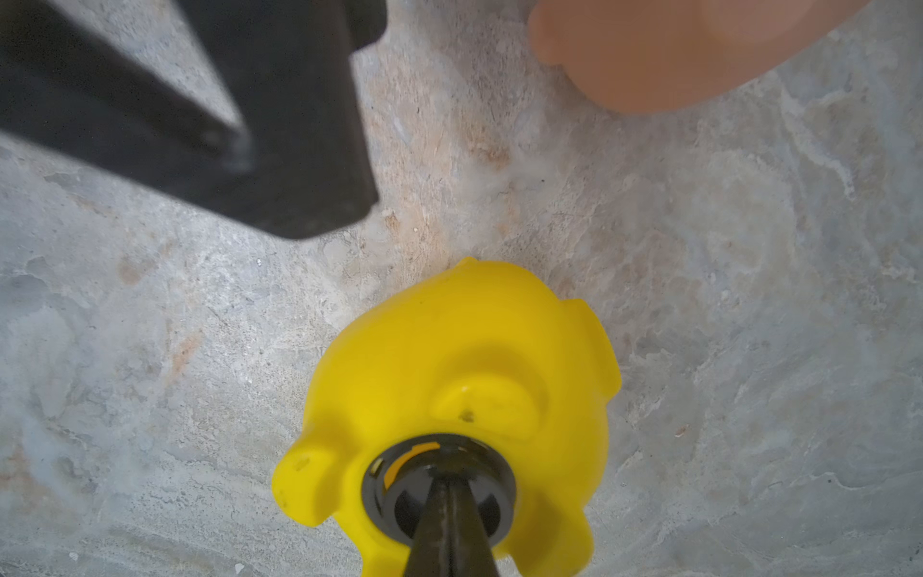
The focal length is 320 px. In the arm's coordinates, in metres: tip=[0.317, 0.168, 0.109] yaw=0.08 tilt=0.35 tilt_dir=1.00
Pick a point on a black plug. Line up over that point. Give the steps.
Black plug: pixel (379, 493)
Spot straight below the gripper: (412, 364)
Gap right in the image ≈ -0.020 m
Gap up in the image ≈ 0.004 m
Image right, in the arm's axes = (cos(yaw), sin(yaw)) = (cos(0.08), sin(0.08)) = (0.997, 0.080)
Image up, in the arm's axes = (-sin(yaw), cos(yaw)) = (-0.080, 0.997)
Move = gap right × image right + gap up × image up = -0.020 × (0.997, 0.080) + 0.004 × (-0.080, 0.997) = (-0.020, 0.002) m
Target = tip + move = (0.317, 0.168) + (-0.020, 0.002) = (0.297, 0.170) m
Distance to move = √((-0.020)² + 0.002²) = 0.02010 m
Lined up before moving (within 0.02 m)? 0.02010 ≥ 0.02, so no
